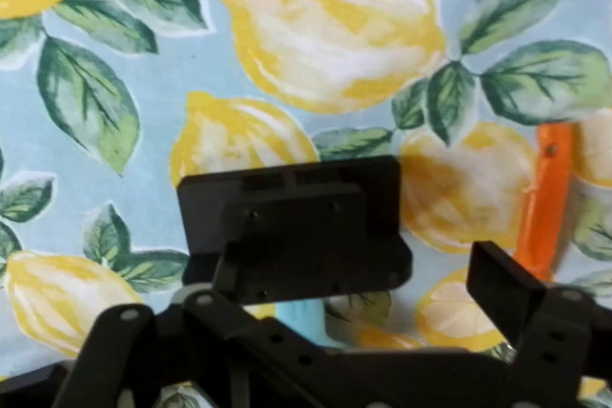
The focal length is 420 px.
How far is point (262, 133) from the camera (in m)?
0.182
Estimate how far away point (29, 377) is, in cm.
24.1
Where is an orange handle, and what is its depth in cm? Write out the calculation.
Location: (548, 197)
Edge pixels: (527, 196), (565, 203)
Size in the image = √((565 - 527)² + (203 - 196)²) = 39 px
Real size ≈ 1.8 cm
Distance = focal length × real size / size in the image = 420 × 1.8 / 39 = 19.4 cm
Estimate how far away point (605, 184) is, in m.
0.207
